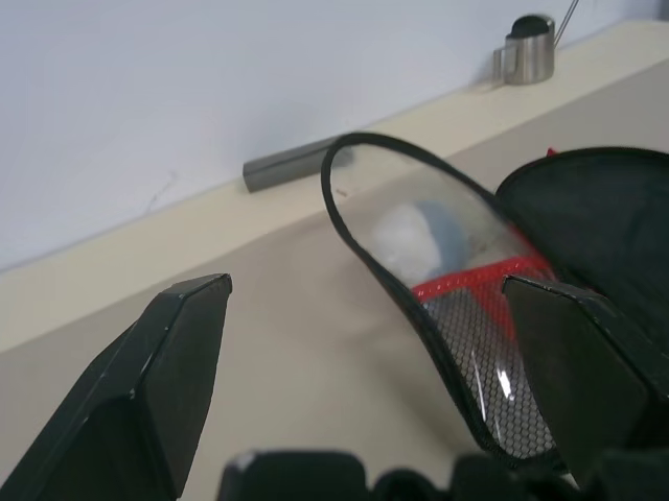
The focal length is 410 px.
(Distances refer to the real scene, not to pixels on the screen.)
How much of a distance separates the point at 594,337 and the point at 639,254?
28.5 centimetres

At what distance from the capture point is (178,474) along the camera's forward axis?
6.9 cm

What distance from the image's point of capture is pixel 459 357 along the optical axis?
0.234 m

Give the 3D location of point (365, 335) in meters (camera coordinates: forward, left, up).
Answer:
(0.298, -0.021, -0.060)

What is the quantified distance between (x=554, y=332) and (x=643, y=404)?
0.023 metres

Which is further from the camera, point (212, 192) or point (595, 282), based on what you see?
point (212, 192)

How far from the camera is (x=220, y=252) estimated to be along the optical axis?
44.0 cm

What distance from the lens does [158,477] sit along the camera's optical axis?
0.213ft

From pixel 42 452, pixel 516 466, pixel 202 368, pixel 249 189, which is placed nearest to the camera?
pixel 42 452

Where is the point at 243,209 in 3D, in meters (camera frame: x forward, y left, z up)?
(0.511, 0.115, 0.054)

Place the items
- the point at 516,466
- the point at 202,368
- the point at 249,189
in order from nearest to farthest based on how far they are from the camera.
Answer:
1. the point at 202,368
2. the point at 516,466
3. the point at 249,189

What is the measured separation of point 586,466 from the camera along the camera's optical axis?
0.235 ft

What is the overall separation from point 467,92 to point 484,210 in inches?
14.78

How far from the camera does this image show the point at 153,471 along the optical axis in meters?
0.064

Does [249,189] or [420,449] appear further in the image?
[249,189]

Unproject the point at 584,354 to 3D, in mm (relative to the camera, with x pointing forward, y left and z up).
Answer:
(73, -44, -18)

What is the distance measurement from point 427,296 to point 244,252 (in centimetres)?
23.3

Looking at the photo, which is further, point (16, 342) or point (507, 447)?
point (16, 342)

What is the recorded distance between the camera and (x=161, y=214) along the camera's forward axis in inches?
21.92

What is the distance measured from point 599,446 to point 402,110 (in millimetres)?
647

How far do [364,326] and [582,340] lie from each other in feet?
0.776

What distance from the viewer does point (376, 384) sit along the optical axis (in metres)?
0.262

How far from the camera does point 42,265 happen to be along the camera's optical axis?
1.710 feet
